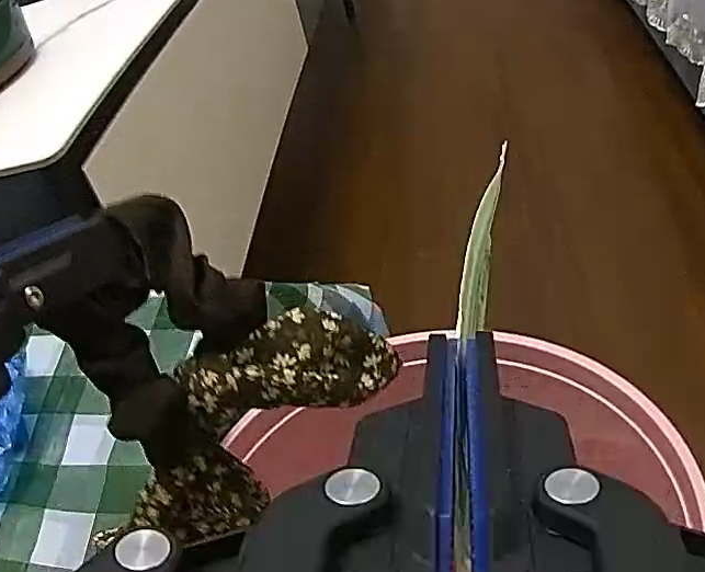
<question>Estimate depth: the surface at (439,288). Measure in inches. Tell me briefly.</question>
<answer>Around 30.7 inches.</answer>
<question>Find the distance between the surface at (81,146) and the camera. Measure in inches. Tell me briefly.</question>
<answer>The camera is 14.4 inches from the surface at (81,146).</answer>
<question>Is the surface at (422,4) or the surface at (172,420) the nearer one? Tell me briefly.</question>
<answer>Closer: the surface at (172,420)</answer>
